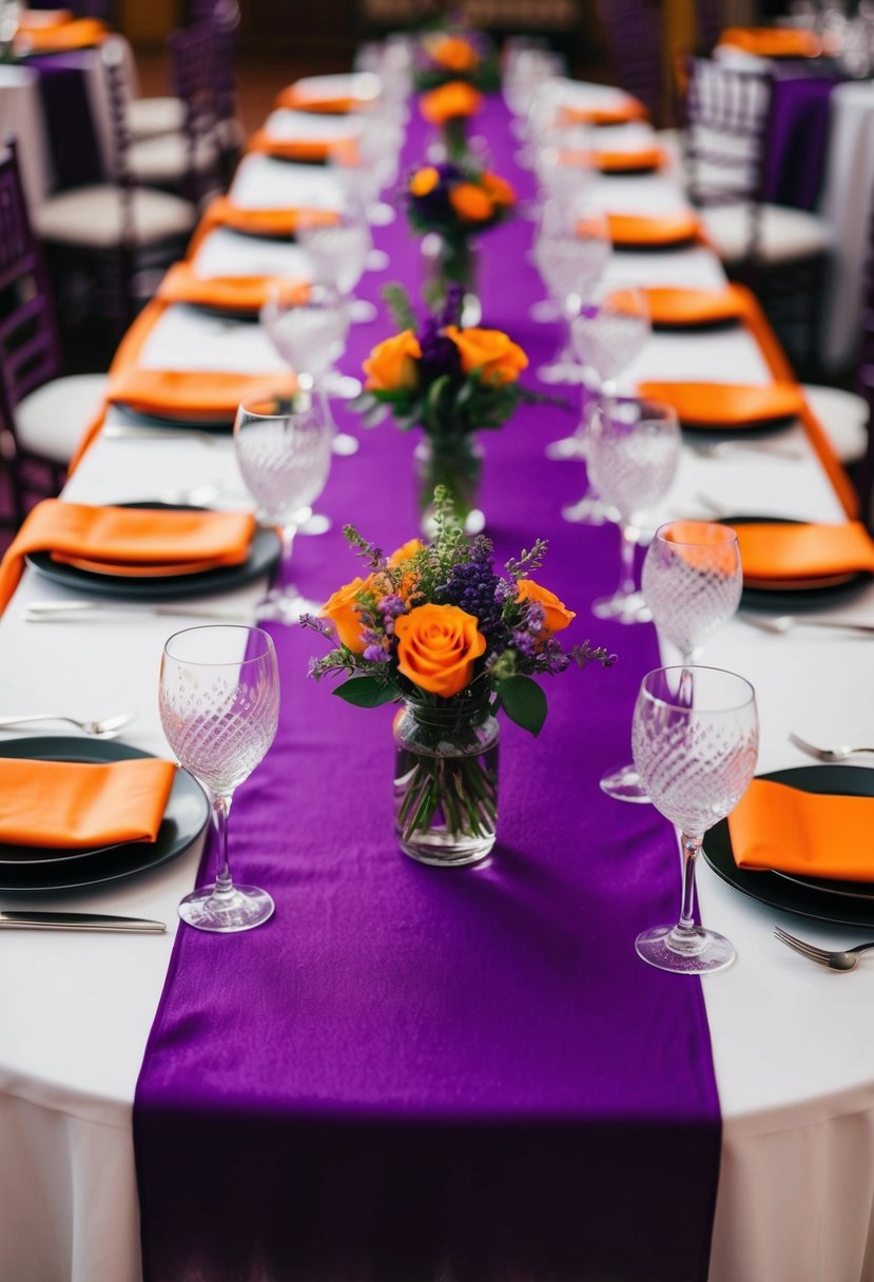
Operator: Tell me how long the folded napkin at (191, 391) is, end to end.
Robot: ~21 centimetres
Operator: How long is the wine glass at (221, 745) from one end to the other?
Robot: ~22 centimetres
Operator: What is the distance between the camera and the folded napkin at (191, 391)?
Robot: ~271 centimetres
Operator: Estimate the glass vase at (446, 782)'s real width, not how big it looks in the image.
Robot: ~8 centimetres
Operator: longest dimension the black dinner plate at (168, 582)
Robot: ~23 centimetres
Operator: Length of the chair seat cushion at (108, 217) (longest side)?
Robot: ~33 centimetres
